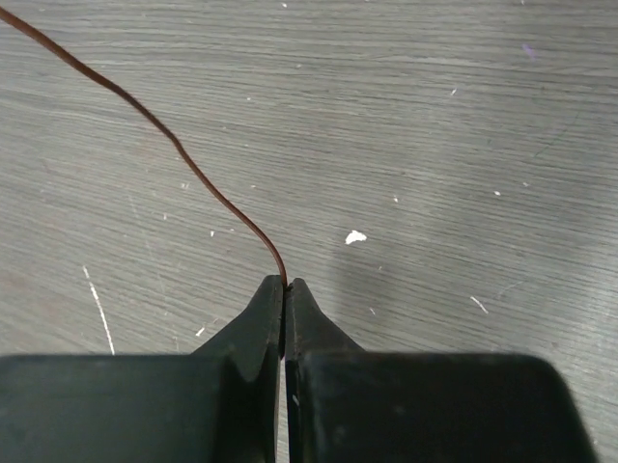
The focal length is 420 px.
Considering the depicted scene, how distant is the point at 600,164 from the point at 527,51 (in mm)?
58

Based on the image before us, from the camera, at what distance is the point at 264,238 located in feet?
0.735

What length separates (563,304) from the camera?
181mm

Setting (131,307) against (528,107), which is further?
(131,307)

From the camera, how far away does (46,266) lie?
11.09 inches

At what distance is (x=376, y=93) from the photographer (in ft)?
0.686

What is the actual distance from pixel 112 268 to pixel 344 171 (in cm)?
16.2

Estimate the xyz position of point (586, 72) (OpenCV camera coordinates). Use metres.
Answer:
(0.117, -0.067, 0.180)

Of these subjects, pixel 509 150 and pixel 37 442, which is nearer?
pixel 37 442

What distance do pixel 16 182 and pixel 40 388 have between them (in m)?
0.328

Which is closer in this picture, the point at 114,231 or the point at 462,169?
the point at 462,169

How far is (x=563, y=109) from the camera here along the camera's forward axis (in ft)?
0.599

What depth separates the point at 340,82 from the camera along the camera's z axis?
0.215 m

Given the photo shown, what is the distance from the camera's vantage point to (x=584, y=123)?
18.0 cm

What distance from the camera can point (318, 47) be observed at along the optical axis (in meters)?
0.219

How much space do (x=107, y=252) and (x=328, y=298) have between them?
5.90 inches

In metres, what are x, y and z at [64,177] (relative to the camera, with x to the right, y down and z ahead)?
(-0.167, -0.037, 0.278)

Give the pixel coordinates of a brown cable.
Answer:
(173, 137)
